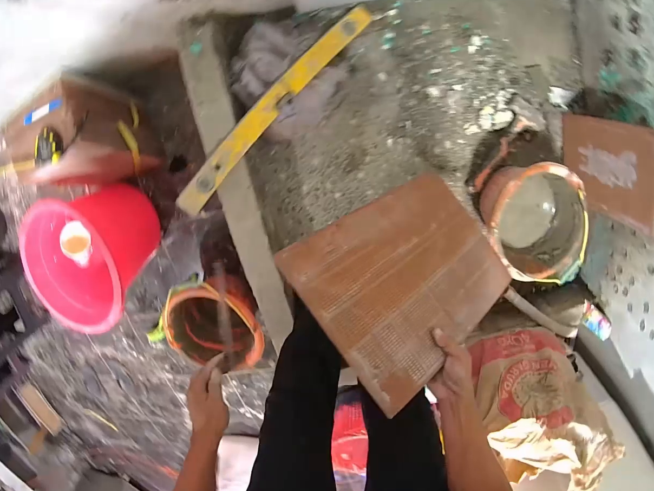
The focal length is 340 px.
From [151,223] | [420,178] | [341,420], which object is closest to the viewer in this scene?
[420,178]

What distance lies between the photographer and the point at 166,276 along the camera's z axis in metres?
1.006

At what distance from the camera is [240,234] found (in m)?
0.733

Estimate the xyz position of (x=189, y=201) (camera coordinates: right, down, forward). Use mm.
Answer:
(-274, -88, 626)

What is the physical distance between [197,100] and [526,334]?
986mm

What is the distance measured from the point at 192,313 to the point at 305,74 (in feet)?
2.504

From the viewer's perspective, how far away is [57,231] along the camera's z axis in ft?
2.240

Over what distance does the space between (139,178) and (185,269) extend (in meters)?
0.324

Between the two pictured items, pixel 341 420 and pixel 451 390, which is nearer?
pixel 451 390

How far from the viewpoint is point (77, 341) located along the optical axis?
3.740 feet

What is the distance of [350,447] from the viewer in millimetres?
1104

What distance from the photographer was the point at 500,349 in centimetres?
73.2

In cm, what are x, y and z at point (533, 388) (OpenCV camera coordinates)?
(47.9, 32.6, 60.9)

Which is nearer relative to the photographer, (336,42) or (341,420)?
(336,42)

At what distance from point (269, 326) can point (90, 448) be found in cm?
205.1

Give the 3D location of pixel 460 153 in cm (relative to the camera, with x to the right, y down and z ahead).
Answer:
(34.2, -23.3, 78.0)

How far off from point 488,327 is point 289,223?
2.139ft

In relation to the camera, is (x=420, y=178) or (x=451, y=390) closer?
(x=451, y=390)

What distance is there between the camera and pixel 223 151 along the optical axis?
0.607 meters

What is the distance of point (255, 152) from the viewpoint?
2.472 ft

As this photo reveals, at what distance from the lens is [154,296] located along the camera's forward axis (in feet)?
3.460

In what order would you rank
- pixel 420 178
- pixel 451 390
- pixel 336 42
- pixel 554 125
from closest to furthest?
1. pixel 451 390
2. pixel 420 178
3. pixel 336 42
4. pixel 554 125

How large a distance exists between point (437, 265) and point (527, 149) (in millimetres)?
596
